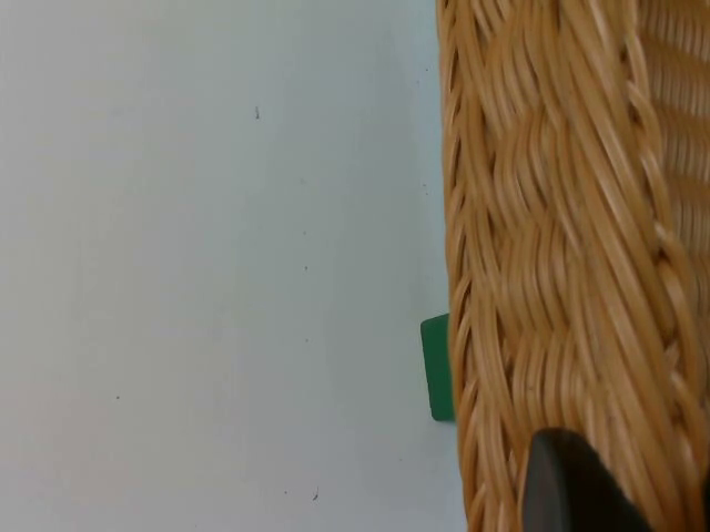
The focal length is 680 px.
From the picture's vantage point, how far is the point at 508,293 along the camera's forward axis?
0.131m

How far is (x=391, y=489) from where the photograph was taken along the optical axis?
1.072 ft

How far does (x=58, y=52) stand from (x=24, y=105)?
32 mm

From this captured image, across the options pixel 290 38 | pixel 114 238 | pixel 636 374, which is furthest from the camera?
pixel 290 38

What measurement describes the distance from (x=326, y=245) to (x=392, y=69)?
132 millimetres

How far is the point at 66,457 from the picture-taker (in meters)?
0.256

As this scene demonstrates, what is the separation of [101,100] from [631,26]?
0.818ft

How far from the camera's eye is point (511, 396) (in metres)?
0.128

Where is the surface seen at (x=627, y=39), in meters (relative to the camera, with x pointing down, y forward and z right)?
(-0.041, 0.117, 0.046)

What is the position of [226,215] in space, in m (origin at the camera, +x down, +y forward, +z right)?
(-0.030, 0.321, -0.062)

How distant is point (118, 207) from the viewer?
29.4 centimetres

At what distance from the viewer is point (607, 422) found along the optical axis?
0.347 feet

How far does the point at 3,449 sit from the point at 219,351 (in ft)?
0.293

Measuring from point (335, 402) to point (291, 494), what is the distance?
0.047 metres

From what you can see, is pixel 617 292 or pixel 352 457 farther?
pixel 352 457

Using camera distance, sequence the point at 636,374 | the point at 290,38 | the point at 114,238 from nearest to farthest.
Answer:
the point at 636,374 → the point at 114,238 → the point at 290,38

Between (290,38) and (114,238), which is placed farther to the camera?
(290,38)

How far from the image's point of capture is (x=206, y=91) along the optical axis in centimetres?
33.5

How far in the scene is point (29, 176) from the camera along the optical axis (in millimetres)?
278

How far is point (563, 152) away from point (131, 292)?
0.700ft

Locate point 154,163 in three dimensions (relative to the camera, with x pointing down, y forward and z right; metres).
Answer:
(-0.052, 0.309, -0.092)

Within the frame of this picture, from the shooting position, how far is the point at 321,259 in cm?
34.3

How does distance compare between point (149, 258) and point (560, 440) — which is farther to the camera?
point (149, 258)
